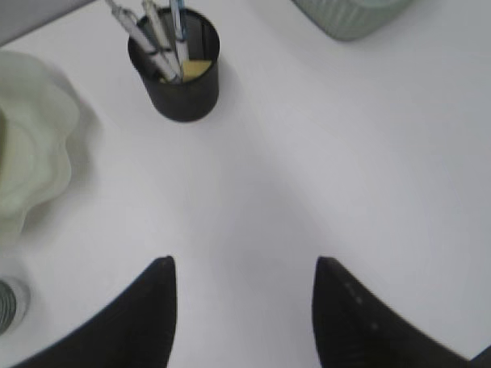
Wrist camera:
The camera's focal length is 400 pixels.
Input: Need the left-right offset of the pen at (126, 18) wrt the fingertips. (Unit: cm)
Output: 9.7 cm to the left
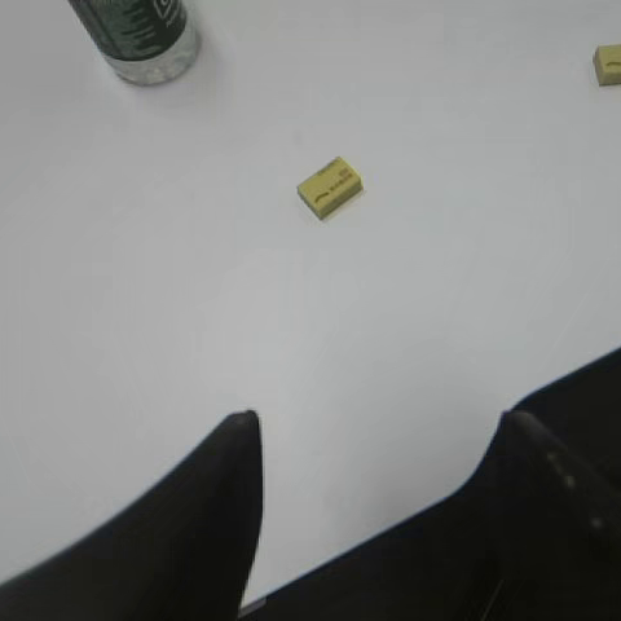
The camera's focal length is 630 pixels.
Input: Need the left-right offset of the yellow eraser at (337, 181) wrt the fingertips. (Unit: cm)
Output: 1.8 cm to the left
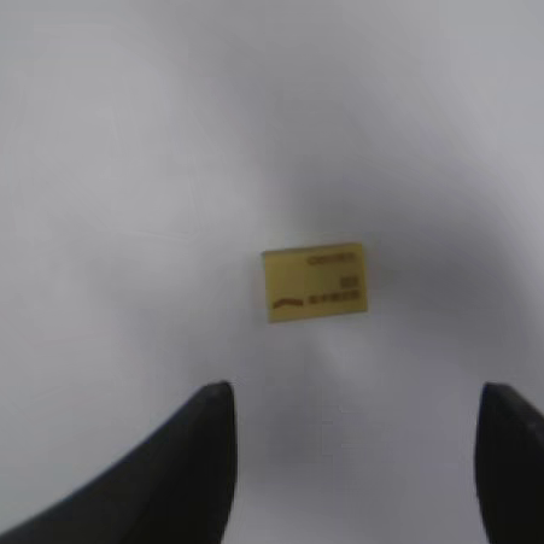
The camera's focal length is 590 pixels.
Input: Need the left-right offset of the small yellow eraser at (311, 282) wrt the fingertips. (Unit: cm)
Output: 1.3 cm to the left
